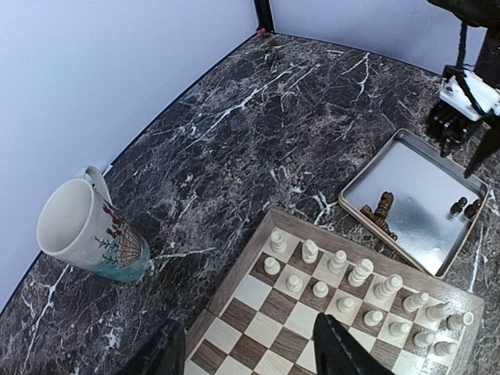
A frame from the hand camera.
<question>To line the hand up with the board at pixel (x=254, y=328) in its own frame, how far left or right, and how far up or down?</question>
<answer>1 centimetre to the right, then 14 centimetres down</answer>
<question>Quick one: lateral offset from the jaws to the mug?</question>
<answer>20 centimetres to the left</answer>
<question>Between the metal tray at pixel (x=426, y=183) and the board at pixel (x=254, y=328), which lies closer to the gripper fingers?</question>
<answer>The board</answer>
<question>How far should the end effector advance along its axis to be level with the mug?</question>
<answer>19 centimetres</answer>
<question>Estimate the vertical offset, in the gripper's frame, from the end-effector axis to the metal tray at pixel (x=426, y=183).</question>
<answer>3 centimetres down</answer>
